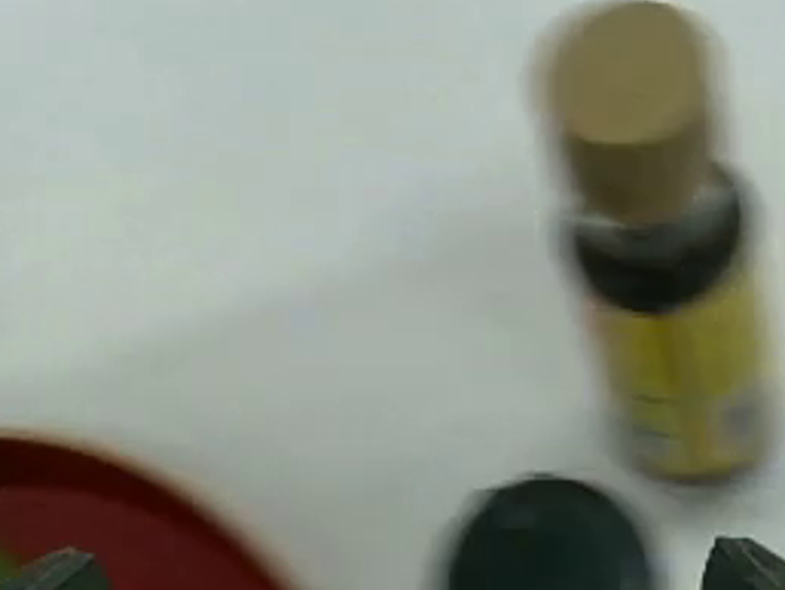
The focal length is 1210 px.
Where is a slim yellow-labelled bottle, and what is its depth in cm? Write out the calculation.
Location: (664, 230)
Opposite edges: (576, 263), (760, 217)
Size in pixels = √((760 − 576)² + (263 − 217)²) = 190 px
True size ≈ 3.5 cm
Distance = focal length × true size ÷ size in pixels = 1210 × 3.5 ÷ 190 = 22.3 cm
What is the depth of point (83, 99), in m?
0.427
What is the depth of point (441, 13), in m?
0.397
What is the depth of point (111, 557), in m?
0.353
